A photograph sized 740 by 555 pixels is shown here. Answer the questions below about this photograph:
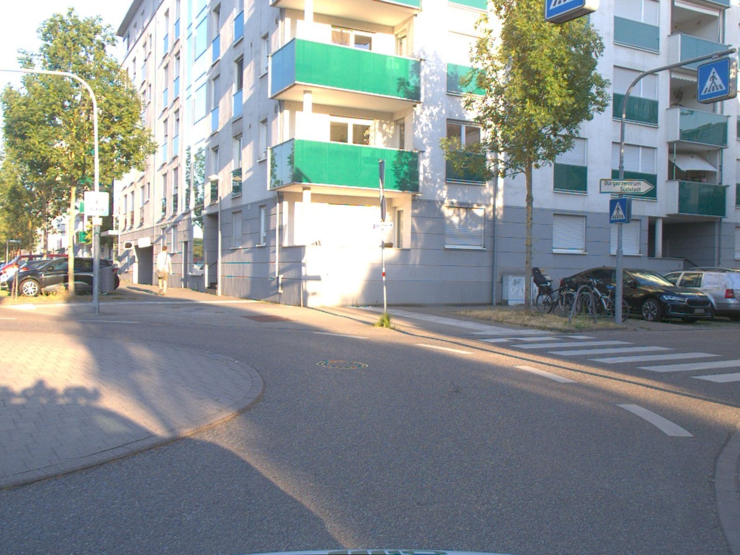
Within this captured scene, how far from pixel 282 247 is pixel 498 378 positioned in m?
14.2

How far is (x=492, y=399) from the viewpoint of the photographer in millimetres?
9082

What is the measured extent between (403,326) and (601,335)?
4769 millimetres

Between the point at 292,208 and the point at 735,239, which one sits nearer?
the point at 292,208

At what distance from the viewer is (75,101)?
78.0 ft

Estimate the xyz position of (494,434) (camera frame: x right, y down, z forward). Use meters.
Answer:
(1.19, 1.44, 7.23)

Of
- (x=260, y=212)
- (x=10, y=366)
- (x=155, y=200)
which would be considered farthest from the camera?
(x=155, y=200)

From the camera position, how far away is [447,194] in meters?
25.2

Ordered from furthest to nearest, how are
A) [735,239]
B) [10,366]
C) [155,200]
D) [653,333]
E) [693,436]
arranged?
[155,200] → [735,239] → [653,333] → [10,366] → [693,436]

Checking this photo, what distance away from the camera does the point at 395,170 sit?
77.3 ft

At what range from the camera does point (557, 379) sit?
1076 centimetres

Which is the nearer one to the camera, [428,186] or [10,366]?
[10,366]

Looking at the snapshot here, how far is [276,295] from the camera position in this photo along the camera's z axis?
2444 cm

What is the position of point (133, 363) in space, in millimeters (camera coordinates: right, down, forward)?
(-3520, 1226, 11035)

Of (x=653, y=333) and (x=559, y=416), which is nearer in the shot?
(x=559, y=416)

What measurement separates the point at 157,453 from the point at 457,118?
68.7ft

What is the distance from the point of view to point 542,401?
9043 mm

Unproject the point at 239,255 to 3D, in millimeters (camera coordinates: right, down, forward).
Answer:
(-4931, -793, 28076)

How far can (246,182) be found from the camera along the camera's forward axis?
2748cm

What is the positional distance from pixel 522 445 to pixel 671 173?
30226 mm

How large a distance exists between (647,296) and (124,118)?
59.4ft

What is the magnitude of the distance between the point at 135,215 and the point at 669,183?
3282cm

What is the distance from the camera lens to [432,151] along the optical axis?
24837 mm
